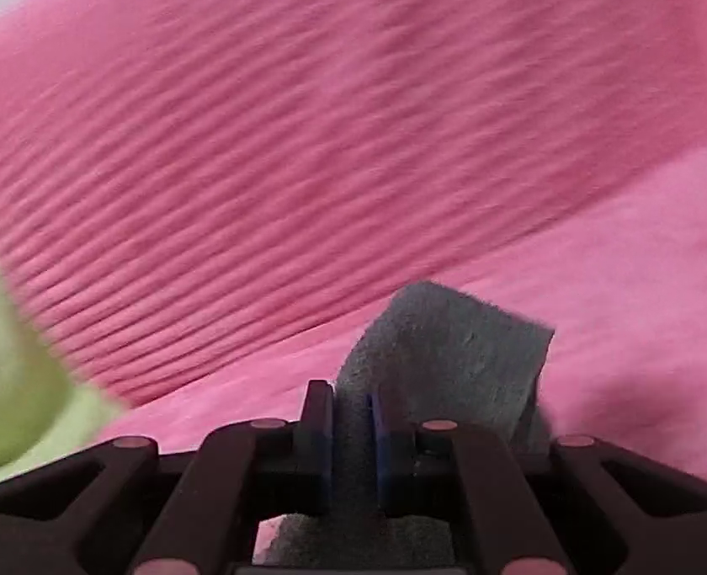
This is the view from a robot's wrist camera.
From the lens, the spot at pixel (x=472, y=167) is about five hundred thirteen millimetres away.
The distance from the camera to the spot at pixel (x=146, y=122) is five hundred eighteen millimetres.
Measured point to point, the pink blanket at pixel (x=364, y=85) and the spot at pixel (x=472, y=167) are one hundred thirteen millimetres apart.
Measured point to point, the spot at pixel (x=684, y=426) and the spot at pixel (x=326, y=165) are three hundred fifty-six millimetres apart.
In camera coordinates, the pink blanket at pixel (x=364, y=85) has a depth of four hundred ninety-five millimetres.
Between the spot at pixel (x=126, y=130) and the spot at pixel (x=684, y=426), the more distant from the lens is the spot at pixel (x=126, y=130).
